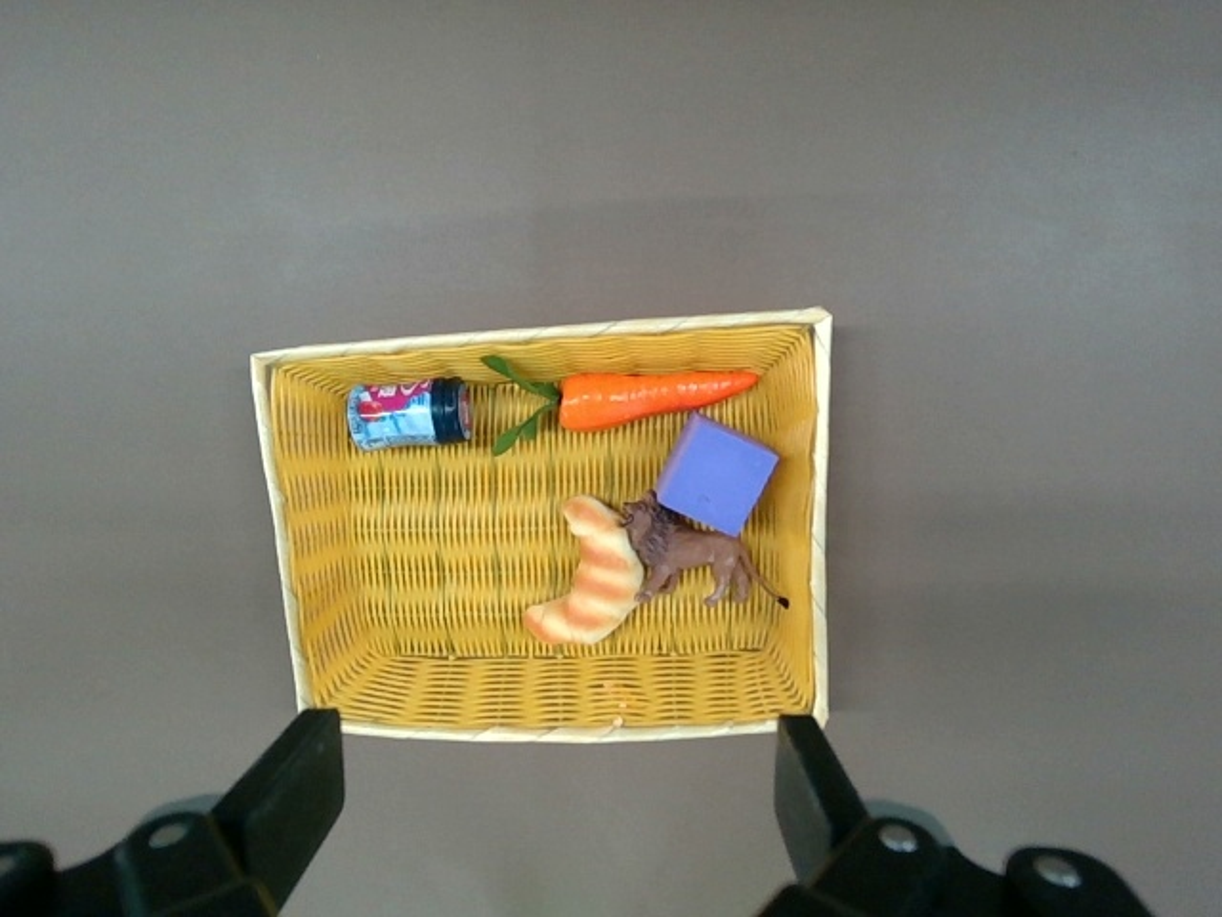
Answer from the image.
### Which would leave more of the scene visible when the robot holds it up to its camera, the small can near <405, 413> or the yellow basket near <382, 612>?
the small can

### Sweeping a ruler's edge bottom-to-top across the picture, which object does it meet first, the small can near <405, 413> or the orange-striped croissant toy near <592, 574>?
the orange-striped croissant toy

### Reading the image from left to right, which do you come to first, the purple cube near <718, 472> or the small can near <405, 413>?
the small can

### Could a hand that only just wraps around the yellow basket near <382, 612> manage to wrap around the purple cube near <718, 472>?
yes

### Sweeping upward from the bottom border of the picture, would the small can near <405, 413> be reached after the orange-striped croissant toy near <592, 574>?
yes

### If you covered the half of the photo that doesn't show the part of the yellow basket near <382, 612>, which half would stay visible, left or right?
left

